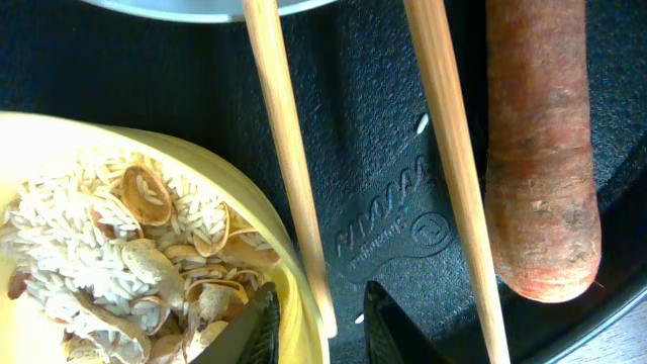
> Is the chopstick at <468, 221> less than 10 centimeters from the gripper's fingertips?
yes
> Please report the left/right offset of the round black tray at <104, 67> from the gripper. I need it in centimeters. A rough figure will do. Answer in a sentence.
To line the gripper up with the round black tray at <104, 67>, it needs to move 7 centimeters left.
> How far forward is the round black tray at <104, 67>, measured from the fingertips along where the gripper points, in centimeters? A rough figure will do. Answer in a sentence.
The remaining forward travel before the fingers are even with the round black tray at <104, 67> is 3 centimeters.
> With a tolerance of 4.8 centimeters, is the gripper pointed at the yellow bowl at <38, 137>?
no
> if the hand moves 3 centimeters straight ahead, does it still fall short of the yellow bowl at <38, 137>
no
